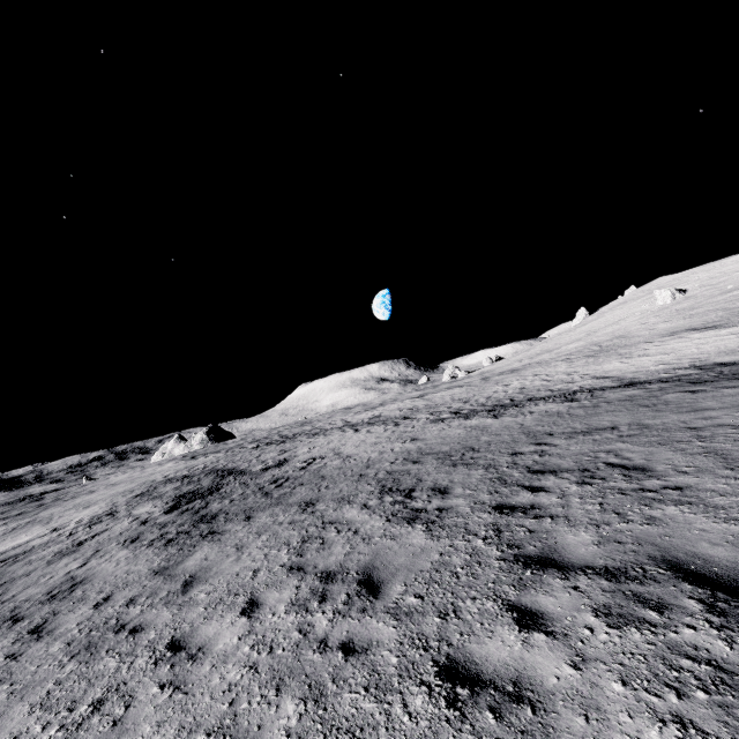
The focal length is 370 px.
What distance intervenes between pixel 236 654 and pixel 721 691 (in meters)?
4.89

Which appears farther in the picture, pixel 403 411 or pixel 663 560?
pixel 403 411

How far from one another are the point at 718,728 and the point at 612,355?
35.3 m

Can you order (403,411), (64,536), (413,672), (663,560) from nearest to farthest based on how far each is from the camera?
(413,672), (663,560), (64,536), (403,411)

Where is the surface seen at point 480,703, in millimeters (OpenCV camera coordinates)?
(950, 2850, 3150)

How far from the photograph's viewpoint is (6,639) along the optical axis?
692 centimetres

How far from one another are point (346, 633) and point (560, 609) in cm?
250

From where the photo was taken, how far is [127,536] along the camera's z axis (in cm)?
1303

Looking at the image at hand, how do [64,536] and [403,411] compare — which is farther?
[403,411]

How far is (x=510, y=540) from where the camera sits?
5820 mm

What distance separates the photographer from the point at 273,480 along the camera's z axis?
16.9 m

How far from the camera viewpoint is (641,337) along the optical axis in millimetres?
36062

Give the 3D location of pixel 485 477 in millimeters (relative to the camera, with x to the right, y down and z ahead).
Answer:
(2957, 2751, 9414)

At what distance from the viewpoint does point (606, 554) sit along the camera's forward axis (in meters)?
4.82

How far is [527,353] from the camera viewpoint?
71.9 m

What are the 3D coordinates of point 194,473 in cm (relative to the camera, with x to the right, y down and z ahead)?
(-1390, 830, 2936)

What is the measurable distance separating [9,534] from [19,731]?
24602 mm

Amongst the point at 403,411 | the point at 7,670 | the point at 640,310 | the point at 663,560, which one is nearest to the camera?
the point at 663,560

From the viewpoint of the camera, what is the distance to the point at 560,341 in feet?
216

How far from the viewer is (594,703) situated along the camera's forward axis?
9.53 feet

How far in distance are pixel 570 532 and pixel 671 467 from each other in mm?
3207

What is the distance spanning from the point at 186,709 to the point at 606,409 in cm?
1511

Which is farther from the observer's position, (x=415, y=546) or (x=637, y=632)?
(x=415, y=546)
